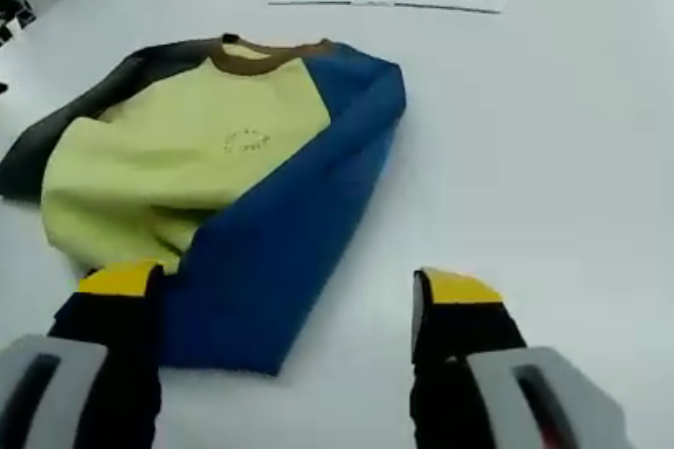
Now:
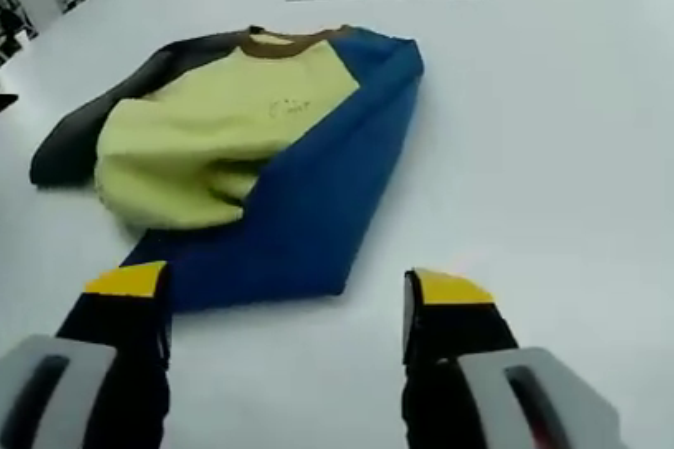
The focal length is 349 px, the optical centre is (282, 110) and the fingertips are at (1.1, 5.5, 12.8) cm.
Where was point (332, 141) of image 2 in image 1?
[292, 189]
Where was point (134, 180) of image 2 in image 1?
[77, 220]
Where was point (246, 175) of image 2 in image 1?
[192, 225]
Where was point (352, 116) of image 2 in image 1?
[318, 159]
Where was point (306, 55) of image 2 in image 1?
[277, 74]
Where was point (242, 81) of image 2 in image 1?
[207, 101]
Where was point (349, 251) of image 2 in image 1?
[297, 319]
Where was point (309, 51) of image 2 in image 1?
[281, 70]
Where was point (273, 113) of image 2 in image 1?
[229, 147]
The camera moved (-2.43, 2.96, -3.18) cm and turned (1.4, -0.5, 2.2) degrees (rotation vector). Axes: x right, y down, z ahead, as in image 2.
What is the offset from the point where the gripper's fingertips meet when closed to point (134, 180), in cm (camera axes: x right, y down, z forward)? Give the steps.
Match in image 1: (77, 220)
Lens distortion: too large to triangulate
Depth ≈ 20.8 cm
Right of the camera ≈ -9.6 cm
Down from the camera ≈ 4.6 cm
From the fingertips = (right, down, depth) − fingertips = (-9.6, 4.6, 20.8) − (1.1, 5.5, 12.8) = (-10.7, -0.9, 8.0) cm
Between the fingers? no
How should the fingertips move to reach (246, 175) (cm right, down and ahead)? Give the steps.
Match in image 1: (192, 225)
Lens distortion: too large to triangulate
Depth ≈ 21.0 cm
Right of the camera = (x − centre x) × depth / focal length = (246 − 282) × 21.0 / 349 = -2.2 cm
Down from the camera = (y − centre y) × depth / focal length = (175 − 110) × 21.0 / 349 = 3.9 cm
From the fingertips = (right, down, depth) − fingertips = (-2.2, 3.9, 21.0) − (1.1, 5.5, 12.8) = (-3.3, -1.6, 8.2) cm
Between the fingers? no
